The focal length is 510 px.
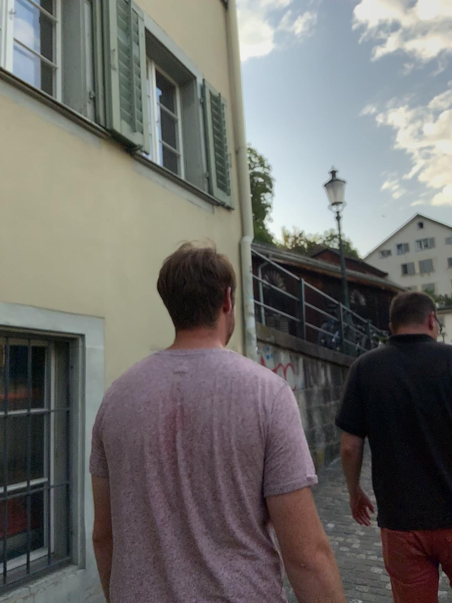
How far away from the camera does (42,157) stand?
296 cm

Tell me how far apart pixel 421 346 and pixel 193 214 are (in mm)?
3020

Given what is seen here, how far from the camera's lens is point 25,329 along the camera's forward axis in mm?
2867

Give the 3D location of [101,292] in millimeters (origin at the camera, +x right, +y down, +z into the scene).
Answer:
(-814, -50, 3289)

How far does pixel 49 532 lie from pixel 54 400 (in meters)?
0.75

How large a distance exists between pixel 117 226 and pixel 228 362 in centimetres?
264

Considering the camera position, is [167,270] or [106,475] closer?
[106,475]

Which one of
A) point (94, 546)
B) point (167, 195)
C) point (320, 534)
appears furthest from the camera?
point (167, 195)

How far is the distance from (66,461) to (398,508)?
209 centimetres

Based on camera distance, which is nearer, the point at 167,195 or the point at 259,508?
the point at 259,508

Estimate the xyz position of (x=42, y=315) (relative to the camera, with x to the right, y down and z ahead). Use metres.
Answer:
(-1.01, 0.09, 2.79)

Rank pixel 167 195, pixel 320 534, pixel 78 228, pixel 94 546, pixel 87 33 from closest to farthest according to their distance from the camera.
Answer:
1. pixel 320 534
2. pixel 94 546
3. pixel 78 228
4. pixel 87 33
5. pixel 167 195

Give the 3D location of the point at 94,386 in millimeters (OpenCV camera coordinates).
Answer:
(-799, 521, 3057)

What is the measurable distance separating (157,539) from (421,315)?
138cm

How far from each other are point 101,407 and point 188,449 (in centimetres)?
25

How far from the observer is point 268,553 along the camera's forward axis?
1049 mm

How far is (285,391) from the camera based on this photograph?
1.11 metres

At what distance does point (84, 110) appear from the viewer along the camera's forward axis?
343 centimetres

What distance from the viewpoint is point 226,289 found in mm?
1235

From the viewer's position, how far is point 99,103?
3.44 meters

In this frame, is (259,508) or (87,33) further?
(87,33)

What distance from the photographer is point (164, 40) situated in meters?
4.38

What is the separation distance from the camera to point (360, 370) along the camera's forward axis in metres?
1.94
